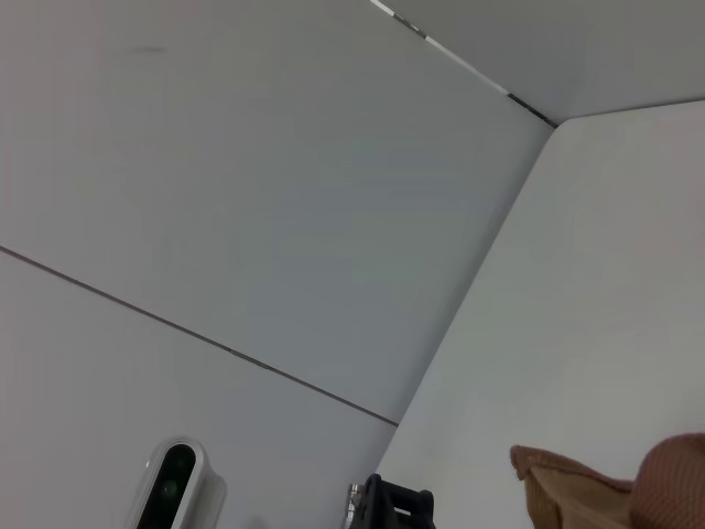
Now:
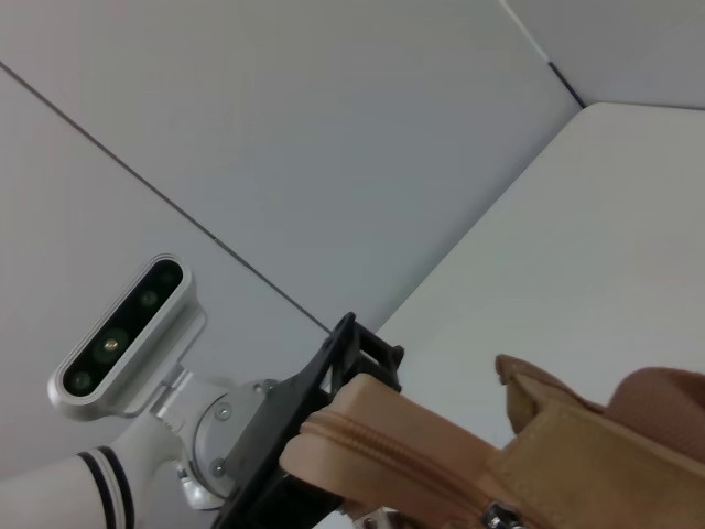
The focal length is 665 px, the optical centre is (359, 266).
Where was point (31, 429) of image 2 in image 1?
out of view
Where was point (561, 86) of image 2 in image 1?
[527, 114]
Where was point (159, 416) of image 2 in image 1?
out of view
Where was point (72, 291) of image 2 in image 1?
[117, 462]
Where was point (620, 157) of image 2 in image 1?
[605, 170]
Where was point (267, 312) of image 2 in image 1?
[310, 421]
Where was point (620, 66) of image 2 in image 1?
[576, 84]
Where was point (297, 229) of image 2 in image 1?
[315, 332]
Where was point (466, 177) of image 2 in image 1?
[463, 229]
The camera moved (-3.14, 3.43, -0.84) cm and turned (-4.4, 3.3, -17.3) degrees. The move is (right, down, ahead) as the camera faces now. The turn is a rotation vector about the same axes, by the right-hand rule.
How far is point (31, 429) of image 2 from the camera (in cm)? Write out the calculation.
Match in image 1: out of view, so can't triangulate
Depth ≈ 71.8 cm
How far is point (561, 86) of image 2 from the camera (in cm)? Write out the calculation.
Match in image 1: (527, 114)
Lens distortion: small
With the camera's turn undone = (527, 114) rotated by (4.4, -3.3, 17.3) degrees = (535, 114)
Parallax in y = 114 − 86 = 28 px
Pixels from centre = 114 − 266 = -152 px
Depth = (focal length × move down − pixels from centre × move ahead) / parallax = (665 × 3.43 − (-152) × (-0.84)) / 28 = (2280.95 − 127.68) / 28 = 2153.27 / 28 = 76.9 cm
